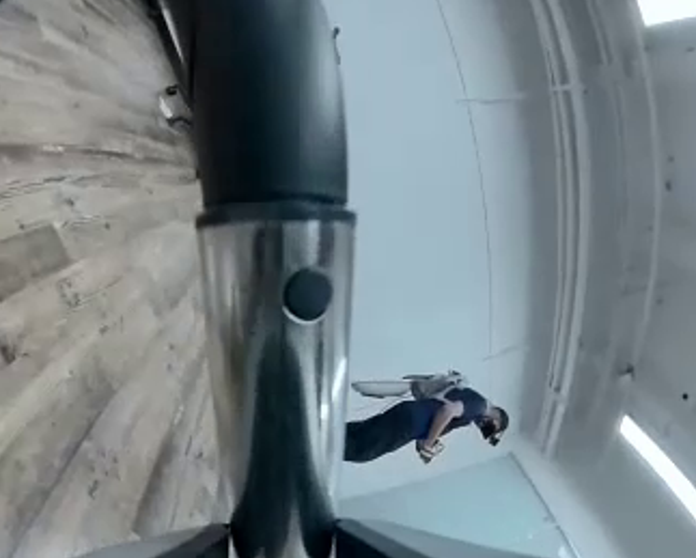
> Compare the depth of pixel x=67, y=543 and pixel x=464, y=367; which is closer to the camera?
Pixel x=67, y=543
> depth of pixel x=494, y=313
Approximately 3.35 m
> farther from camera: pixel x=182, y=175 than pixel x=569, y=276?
No
